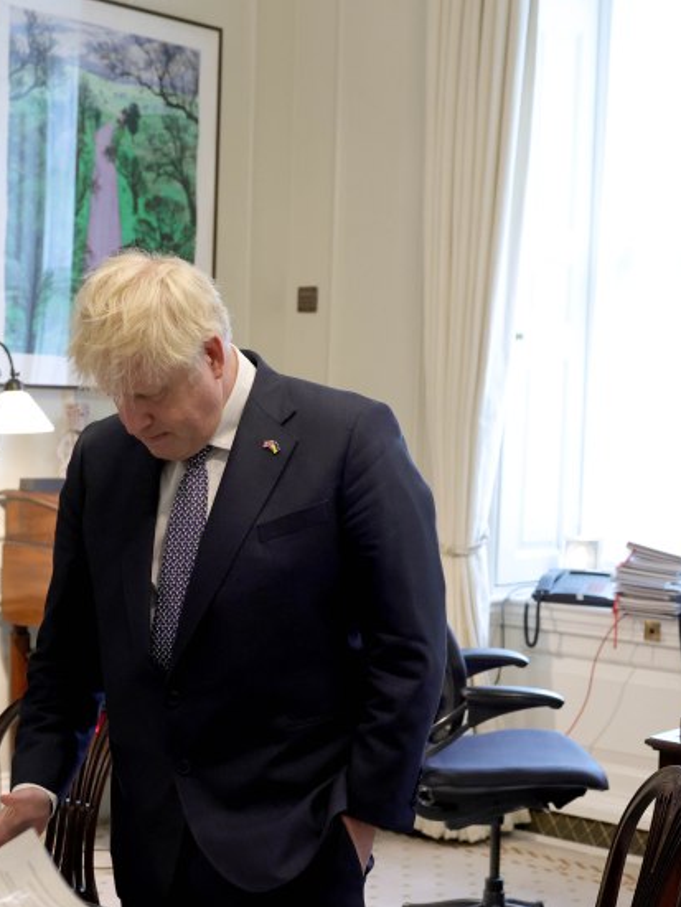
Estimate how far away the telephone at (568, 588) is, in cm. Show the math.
Opposite edges: (535, 585), (615, 591)
Actual size across the view: about 24.6 cm
Apparent size = sqrt((615 - 535)^2 + (591 - 585)^2) = 80 px
Focal length: about 1590 px
Depth = focal length * actual size / apparent size = 1590 * 24.6 / 80 = 488.9 cm
